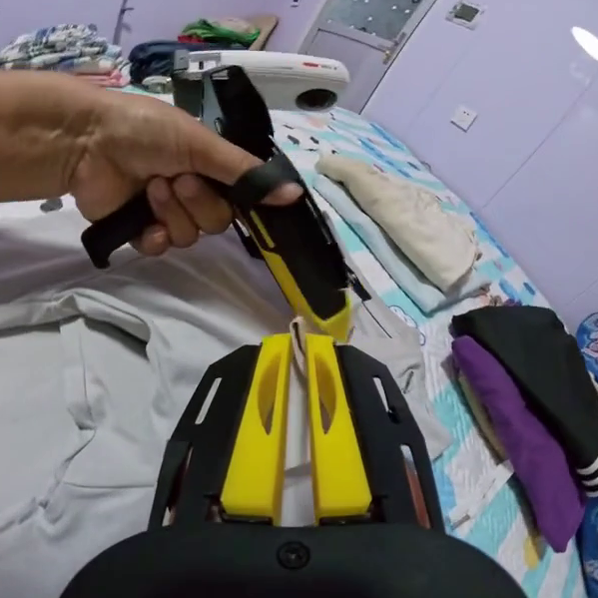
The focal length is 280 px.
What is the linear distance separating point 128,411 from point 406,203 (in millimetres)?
474

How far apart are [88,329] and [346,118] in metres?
1.478

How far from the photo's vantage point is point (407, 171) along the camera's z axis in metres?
1.052

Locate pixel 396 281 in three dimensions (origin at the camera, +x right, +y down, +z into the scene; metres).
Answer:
(0.144, -0.029, 0.403)

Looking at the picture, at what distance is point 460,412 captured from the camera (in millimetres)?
299

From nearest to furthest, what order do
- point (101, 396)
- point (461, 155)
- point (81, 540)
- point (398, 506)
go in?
point (398, 506) < point (81, 540) < point (101, 396) < point (461, 155)

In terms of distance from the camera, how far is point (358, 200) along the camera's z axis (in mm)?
462

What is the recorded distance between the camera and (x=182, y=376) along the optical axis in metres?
0.172

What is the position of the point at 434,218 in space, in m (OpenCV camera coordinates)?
(0.261, -0.163, 0.504)

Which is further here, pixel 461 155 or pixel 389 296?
pixel 461 155

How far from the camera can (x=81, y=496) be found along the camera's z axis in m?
0.105

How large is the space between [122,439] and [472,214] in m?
1.424

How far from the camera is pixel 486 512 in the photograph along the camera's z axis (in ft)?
0.719

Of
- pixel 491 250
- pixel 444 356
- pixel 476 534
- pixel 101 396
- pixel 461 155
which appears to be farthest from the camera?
pixel 461 155

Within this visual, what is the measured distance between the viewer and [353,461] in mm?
63

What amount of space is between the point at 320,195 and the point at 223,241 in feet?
0.930

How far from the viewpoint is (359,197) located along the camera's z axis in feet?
1.505

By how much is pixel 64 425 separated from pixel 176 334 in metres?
0.101

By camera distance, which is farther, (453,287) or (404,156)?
(404,156)

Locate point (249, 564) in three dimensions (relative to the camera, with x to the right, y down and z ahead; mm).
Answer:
(-10, 48, 36)

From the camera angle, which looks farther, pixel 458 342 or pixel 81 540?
pixel 458 342

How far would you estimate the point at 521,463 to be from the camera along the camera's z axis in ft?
0.773

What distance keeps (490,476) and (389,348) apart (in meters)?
0.218
